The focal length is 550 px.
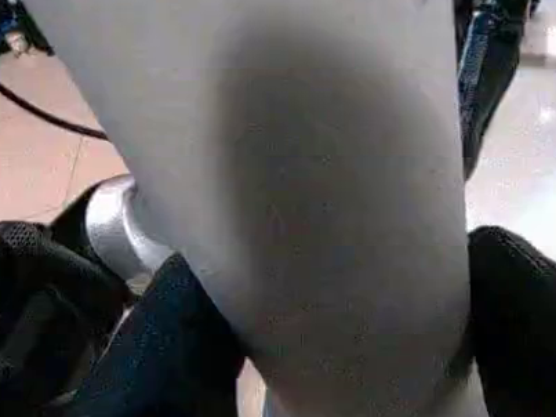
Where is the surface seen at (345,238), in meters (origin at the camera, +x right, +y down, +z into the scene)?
(0.008, 0.004, 0.066)

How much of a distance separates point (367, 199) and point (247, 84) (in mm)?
20

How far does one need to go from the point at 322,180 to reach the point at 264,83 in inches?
0.52

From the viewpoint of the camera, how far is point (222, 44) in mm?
53

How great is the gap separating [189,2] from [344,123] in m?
0.02

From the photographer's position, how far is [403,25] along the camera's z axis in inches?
2.13

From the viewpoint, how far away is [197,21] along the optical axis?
0.171 feet

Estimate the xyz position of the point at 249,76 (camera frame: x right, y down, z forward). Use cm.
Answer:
(-0.3, -1.3, 5.5)

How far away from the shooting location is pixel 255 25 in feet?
0.17

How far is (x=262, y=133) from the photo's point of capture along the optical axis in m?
0.06

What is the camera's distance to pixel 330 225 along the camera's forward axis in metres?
0.07

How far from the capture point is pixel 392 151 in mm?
62

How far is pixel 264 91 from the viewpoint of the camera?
0.184ft

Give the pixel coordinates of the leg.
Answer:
(282,76)
